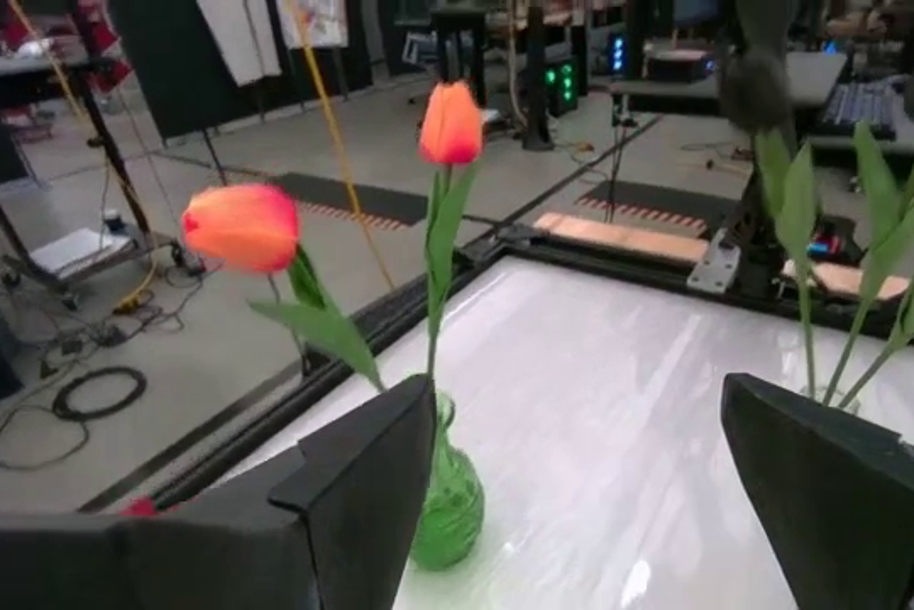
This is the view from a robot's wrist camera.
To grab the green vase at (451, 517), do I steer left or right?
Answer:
Confirmed: left.
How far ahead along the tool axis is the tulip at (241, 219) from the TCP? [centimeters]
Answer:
Approximately 11.9 centimeters.
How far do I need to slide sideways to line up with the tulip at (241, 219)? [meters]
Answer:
Just about 0.125 meters left.
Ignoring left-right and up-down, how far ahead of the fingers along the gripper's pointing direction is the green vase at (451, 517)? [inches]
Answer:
Around 8.3 inches to go.
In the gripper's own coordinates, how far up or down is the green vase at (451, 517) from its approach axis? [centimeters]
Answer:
Shift 20.9 centimeters down.
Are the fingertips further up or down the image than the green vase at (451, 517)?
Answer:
The fingertips are further up in the image.
